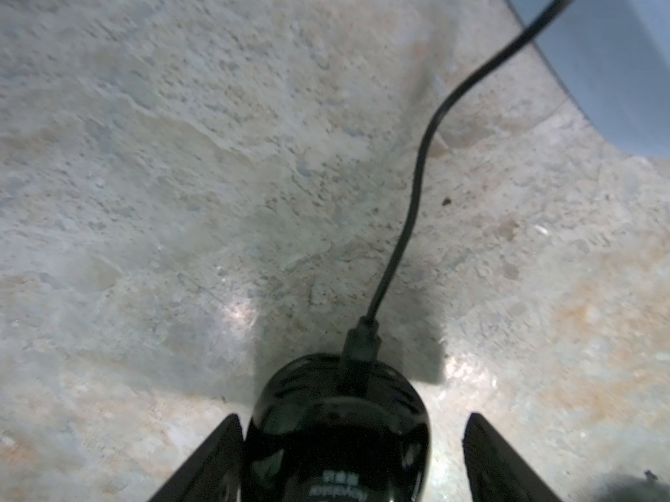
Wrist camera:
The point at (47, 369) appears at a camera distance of 0.11 m.
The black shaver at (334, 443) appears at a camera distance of 0.07 m.
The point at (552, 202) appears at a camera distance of 0.09 m.
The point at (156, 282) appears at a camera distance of 0.10 m.
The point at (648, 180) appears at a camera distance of 0.09 m.
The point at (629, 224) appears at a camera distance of 0.09 m.
